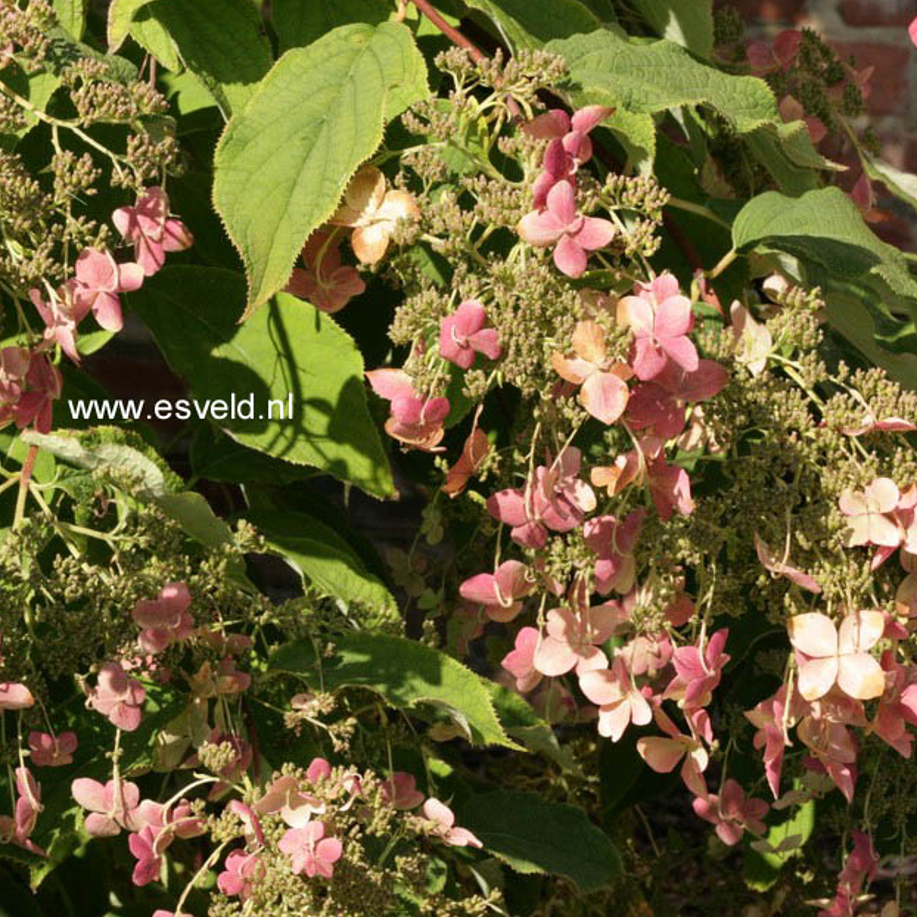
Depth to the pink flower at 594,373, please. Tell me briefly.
Estimated at 1.26 m.
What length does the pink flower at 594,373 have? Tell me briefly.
I'd guess 0.05 m.
